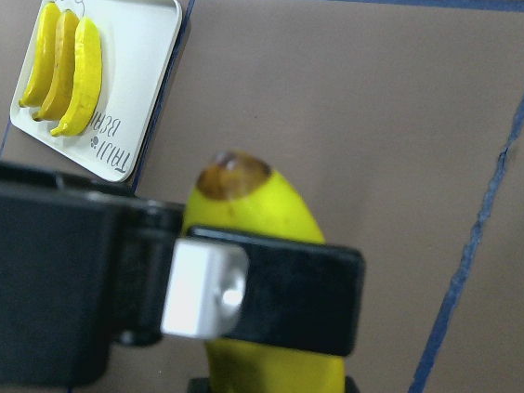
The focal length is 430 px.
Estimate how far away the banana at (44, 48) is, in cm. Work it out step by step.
Real size ≈ 17.9 cm
Opposite edges: (31, 106), (55, 5)
Apparent size = √((55 - 31)² + (106 - 5)²) = 104 px
Distance from the camera = focal length · real size / apparent size = 430 · 17.9 / 104 = 74.0 cm
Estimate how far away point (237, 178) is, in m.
0.10
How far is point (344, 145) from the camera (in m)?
0.41
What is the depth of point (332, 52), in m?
0.43
